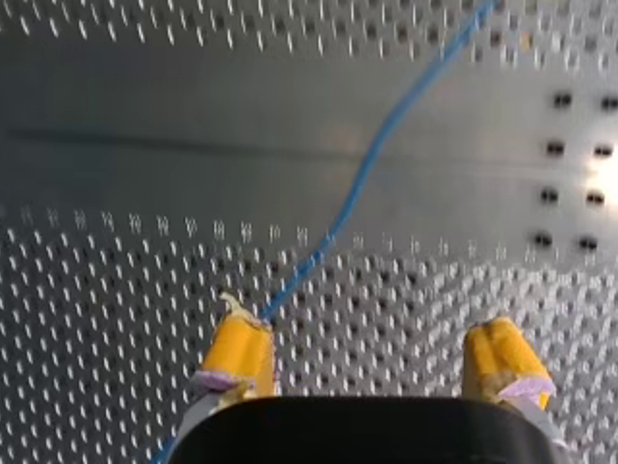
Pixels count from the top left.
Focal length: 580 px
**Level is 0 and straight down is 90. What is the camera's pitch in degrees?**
around 76°

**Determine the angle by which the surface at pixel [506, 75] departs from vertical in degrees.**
around 90°

